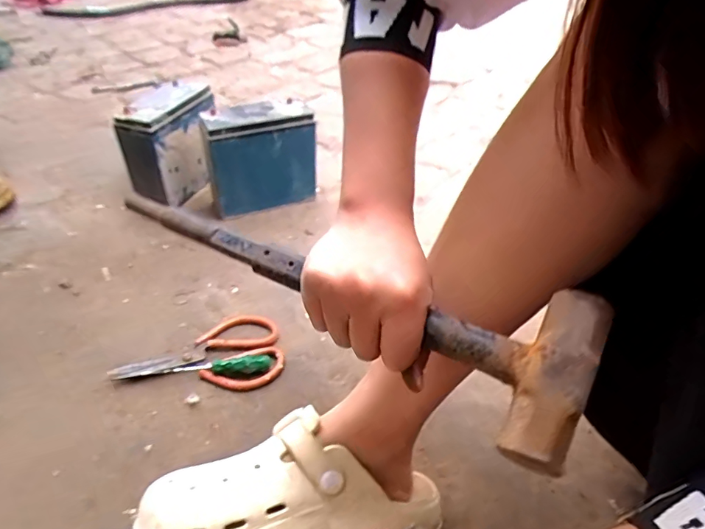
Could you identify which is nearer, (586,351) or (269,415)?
(586,351)

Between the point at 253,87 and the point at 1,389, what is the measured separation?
3.154ft

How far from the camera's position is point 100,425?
0.523 meters

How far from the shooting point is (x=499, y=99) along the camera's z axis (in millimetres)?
1329

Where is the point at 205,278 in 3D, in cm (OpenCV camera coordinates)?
(-21.6, 2.0, 69.9)

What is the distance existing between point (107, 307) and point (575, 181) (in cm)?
61.4

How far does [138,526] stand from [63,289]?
458 mm

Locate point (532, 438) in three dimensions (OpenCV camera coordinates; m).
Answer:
(0.097, 0.094, 0.255)

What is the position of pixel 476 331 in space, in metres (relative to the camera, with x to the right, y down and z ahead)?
(0.077, 0.041, 0.293)

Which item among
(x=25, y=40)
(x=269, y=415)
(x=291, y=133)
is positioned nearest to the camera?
(x=269, y=415)

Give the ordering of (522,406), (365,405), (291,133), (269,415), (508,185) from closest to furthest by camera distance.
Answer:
(522,406) < (508,185) < (365,405) < (269,415) < (291,133)

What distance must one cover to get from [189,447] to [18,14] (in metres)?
1.750

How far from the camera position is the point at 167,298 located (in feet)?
2.216

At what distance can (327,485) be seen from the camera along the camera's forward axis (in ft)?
1.236

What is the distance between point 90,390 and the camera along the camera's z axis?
0.550 m

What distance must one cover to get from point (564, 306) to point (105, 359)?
1.749 ft

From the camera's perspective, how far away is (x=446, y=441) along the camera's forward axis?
520mm

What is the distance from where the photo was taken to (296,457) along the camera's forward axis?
384mm

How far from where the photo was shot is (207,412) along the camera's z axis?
1.768 feet

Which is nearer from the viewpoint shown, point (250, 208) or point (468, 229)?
point (468, 229)

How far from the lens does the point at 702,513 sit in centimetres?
25.5

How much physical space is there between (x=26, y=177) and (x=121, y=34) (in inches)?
32.69
